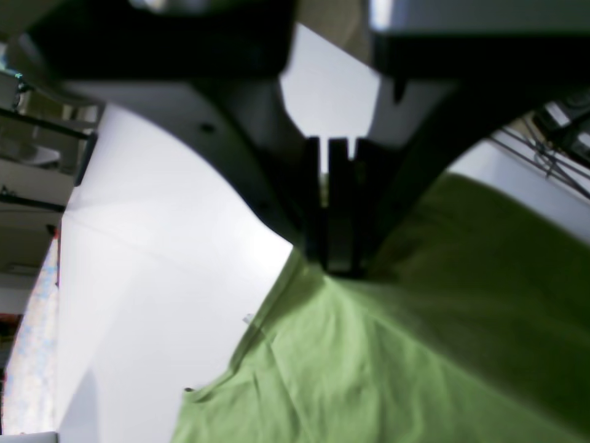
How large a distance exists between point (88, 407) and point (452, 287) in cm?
59.7

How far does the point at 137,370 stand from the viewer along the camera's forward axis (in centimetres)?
41.6

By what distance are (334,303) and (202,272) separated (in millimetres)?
185

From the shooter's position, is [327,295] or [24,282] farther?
[24,282]

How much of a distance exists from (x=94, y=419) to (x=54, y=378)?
0.312m

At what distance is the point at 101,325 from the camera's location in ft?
1.812

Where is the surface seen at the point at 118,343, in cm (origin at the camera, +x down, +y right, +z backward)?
(16.6, -23.9, -48.3)

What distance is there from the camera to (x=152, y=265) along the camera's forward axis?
44.7 cm

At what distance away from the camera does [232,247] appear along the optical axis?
1.029ft

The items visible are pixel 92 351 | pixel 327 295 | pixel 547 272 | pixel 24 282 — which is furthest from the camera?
pixel 24 282

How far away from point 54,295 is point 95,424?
1.656 feet

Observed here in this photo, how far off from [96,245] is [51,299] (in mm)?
361

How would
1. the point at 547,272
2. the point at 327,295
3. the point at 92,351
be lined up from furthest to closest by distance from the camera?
the point at 92,351
the point at 327,295
the point at 547,272

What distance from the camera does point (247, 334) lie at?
10.36 inches

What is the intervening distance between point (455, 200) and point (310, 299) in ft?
0.389

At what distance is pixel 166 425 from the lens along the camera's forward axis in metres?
0.342

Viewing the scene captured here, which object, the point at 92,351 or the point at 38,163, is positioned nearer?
the point at 92,351

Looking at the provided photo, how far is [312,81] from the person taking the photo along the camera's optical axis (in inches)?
10.65

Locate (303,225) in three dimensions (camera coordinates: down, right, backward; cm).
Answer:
(0.1, 0.3, -9.6)

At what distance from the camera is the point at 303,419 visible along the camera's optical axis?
0.679 ft

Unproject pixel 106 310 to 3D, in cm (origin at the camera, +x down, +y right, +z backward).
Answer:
(13.8, -29.0, -54.9)

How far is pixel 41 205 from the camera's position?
1.044 m
